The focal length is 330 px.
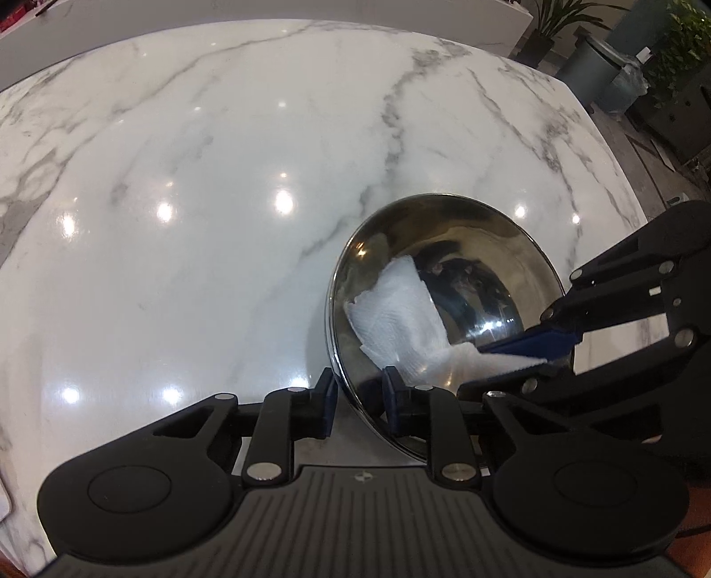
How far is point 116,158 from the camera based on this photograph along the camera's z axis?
0.197 metres

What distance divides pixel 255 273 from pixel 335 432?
10.6 cm

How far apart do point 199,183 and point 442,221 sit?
168mm

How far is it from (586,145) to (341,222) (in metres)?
0.408

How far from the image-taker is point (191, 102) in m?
0.230

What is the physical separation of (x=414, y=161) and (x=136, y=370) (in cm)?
25.6

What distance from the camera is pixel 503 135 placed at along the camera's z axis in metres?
0.306

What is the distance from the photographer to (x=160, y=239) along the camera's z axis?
0.188 metres

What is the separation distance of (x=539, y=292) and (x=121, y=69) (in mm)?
447

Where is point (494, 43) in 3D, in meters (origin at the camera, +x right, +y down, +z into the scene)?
(0.624, -1.183, 1.128)

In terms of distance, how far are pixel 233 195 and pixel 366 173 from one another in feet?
0.327

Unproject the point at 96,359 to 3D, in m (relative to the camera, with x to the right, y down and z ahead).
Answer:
(-0.164, 0.039, 0.154)

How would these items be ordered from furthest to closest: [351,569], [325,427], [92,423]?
[92,423] > [325,427] > [351,569]

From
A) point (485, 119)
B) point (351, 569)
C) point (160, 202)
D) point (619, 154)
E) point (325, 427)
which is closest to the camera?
point (351, 569)

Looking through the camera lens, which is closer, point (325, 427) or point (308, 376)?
point (325, 427)

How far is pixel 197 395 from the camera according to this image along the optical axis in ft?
0.546

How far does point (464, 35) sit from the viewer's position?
1089mm

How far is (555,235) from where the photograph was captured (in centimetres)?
27.4

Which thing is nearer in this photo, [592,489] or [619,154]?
[592,489]

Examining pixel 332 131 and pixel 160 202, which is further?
pixel 332 131

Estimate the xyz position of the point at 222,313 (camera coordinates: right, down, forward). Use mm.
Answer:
(-82, 10, 185)

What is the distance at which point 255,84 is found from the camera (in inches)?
9.89

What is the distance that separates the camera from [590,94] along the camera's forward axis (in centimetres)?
117.1
